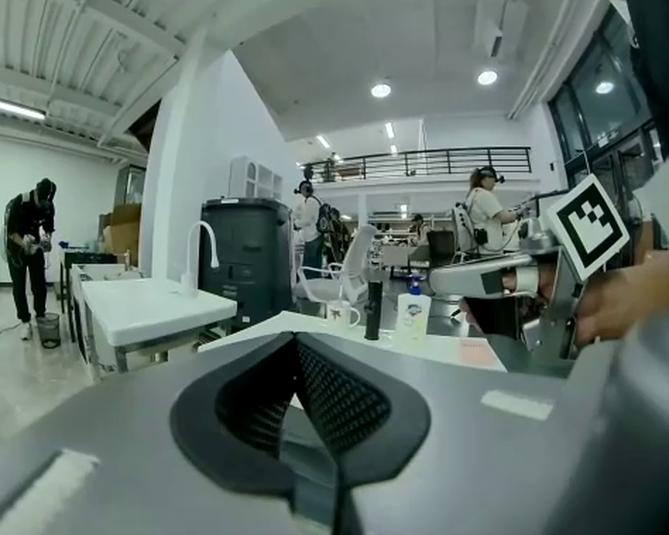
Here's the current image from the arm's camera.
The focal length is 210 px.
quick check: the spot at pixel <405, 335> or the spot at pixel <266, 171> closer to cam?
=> the spot at pixel <405, 335>
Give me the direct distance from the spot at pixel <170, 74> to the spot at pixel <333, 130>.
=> ~5.76 meters
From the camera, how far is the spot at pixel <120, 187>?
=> ~1.77 meters
